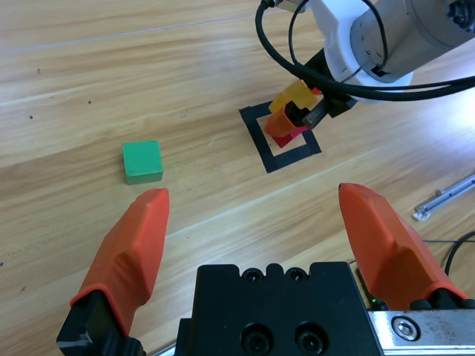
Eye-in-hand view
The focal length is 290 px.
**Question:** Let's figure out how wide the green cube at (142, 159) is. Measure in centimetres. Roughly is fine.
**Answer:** 4 centimetres

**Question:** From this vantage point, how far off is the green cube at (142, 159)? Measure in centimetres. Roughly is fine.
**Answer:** Estimated at 33 centimetres.

